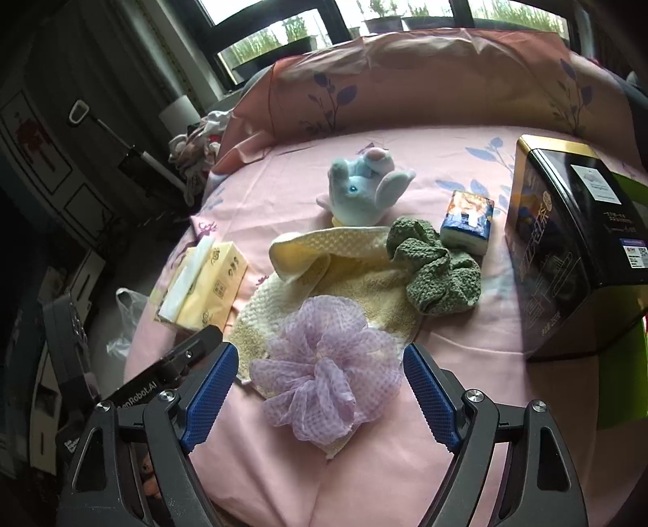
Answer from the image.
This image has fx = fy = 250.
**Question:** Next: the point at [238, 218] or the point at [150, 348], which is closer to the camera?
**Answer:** point at [150, 348]

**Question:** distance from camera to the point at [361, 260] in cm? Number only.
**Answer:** 25.7

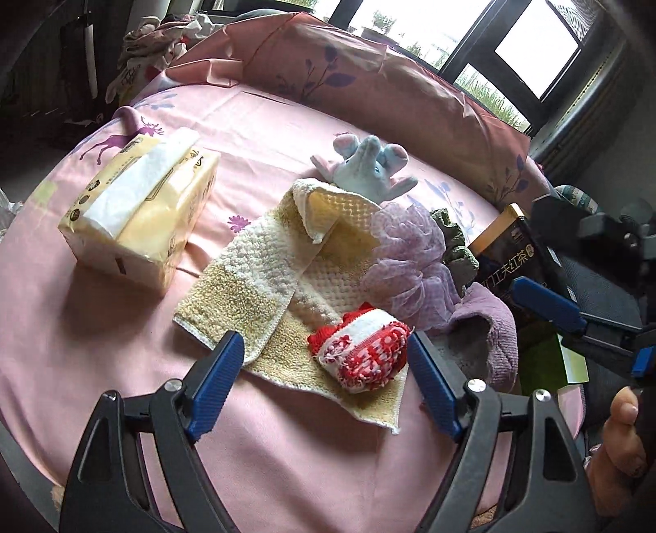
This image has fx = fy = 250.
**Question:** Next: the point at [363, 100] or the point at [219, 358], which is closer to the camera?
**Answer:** point at [219, 358]

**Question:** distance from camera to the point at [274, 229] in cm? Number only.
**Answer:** 20.4

